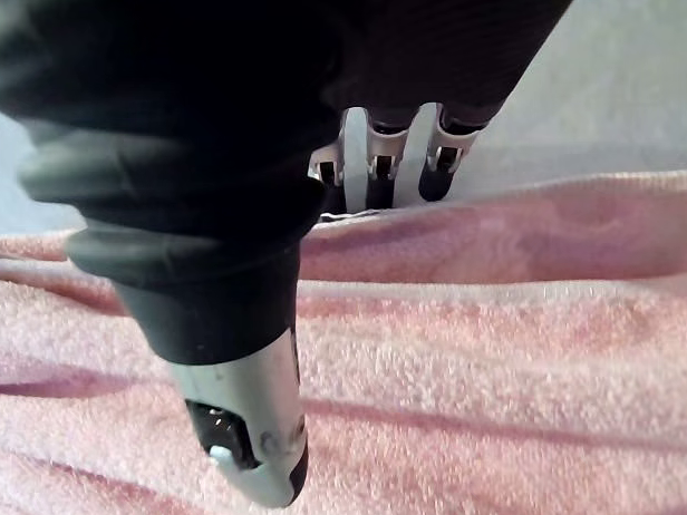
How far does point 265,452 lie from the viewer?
6.9 centimetres

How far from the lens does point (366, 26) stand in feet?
0.184

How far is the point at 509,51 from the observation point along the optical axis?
0.240 ft

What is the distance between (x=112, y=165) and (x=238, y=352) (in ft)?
0.116

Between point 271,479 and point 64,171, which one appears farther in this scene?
point 271,479

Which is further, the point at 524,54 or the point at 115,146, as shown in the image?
the point at 524,54

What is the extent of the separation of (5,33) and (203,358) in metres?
0.051

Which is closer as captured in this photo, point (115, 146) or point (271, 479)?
point (115, 146)

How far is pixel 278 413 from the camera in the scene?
68mm

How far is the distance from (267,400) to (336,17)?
66mm

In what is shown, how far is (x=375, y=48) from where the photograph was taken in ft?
0.207

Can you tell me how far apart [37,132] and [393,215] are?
0.404 feet

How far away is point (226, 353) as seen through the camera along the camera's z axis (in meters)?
0.059

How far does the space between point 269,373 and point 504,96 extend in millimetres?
91

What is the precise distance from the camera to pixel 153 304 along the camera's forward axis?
5.5 cm

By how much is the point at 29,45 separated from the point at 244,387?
0.191 ft

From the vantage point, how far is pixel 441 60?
0.072 m

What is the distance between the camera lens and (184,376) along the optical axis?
0.061m

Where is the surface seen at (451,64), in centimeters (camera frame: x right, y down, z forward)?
(2.2, -4.0, 7.3)

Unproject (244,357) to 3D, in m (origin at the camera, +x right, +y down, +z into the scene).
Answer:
(-0.018, 0.018, 0.060)

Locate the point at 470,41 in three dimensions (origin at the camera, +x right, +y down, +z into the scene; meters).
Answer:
(0.024, -0.040, 0.066)
